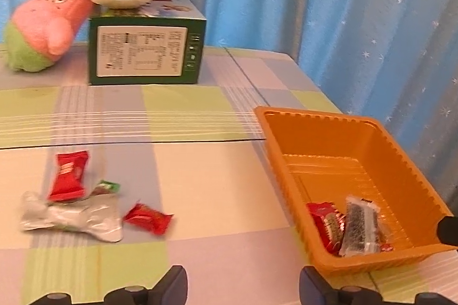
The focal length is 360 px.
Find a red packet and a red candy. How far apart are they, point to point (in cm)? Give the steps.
Red packet: at (68, 188), depth ≈ 37.0 cm
Red candy: at (141, 215), depth ≈ 36.8 cm
Difference in the image plane ≈ 9.6 cm
Depth difference = 37.0 - 36.8 = 0.2 cm
Straight-line distance = √(difference in the image plane² + depth difference²) = √(9.6² + 0.2²) = 9.6 cm
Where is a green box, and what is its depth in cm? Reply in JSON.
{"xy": [152, 42], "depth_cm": 56.4}
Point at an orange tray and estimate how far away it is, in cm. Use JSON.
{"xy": [324, 156], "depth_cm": 55.1}
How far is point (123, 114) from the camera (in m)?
0.525
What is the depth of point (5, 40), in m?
0.529
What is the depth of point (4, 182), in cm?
37.1
